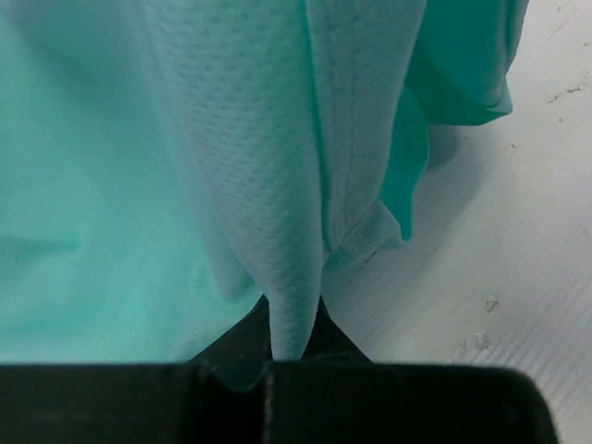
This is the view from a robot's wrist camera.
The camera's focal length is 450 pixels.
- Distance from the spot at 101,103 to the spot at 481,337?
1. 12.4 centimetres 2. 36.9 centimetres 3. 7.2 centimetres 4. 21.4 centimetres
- 4.
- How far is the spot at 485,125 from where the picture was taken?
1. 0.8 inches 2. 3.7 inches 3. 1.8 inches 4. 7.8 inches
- 4.
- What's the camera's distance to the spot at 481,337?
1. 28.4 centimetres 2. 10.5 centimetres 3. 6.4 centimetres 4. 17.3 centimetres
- 4.
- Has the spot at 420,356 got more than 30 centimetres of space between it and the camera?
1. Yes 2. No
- 2.
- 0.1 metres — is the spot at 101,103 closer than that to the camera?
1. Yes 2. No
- 2.
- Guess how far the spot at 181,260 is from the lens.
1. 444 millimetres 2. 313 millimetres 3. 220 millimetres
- 3.
